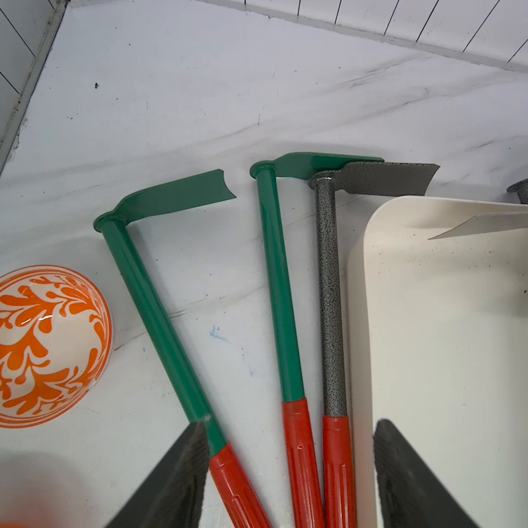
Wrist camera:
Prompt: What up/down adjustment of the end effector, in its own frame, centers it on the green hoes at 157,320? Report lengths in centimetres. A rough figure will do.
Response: Down by 8 cm.

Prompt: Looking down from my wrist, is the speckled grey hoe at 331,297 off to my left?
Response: No.

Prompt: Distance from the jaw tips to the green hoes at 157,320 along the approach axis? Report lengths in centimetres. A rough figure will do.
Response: About 16 cm.

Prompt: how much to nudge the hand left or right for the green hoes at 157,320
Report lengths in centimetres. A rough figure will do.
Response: Left by 11 cm.

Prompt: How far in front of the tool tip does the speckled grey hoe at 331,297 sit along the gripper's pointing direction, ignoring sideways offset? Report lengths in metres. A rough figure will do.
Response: About 0.19 m.

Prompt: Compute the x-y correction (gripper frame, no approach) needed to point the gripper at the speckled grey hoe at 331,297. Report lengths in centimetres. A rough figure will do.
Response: Right by 5 cm, down by 7 cm.

